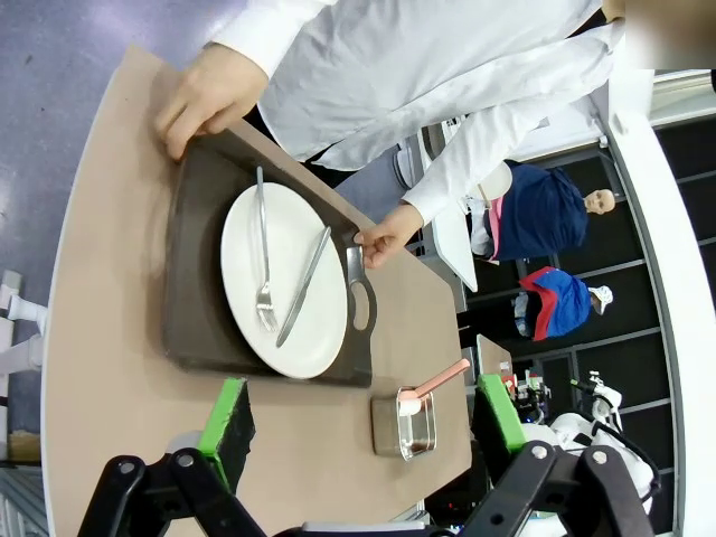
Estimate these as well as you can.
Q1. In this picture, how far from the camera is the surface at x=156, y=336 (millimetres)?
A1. 341 mm

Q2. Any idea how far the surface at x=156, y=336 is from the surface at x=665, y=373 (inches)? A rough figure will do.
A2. 192 in

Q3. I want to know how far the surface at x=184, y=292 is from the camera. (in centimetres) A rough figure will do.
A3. 38 cm

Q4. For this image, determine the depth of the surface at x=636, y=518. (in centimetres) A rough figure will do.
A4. 6 cm

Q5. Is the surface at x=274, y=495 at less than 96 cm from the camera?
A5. Yes

